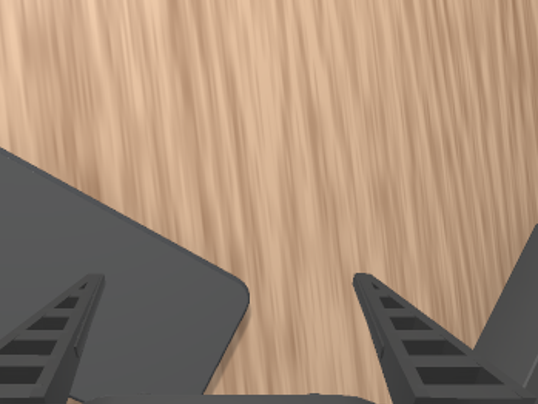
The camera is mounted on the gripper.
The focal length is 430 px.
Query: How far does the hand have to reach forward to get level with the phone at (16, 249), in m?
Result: 0.032 metres.
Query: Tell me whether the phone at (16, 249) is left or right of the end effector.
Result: Pretty sure it's left.
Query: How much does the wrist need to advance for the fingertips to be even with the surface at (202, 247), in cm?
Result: The surface at (202, 247): 5.7 centimetres.
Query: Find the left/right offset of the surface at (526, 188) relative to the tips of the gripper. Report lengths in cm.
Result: Should be 18.3 centimetres right.
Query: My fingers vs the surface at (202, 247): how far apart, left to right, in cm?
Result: About 1.2 centimetres left.
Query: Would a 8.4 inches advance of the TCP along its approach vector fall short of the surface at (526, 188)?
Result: no
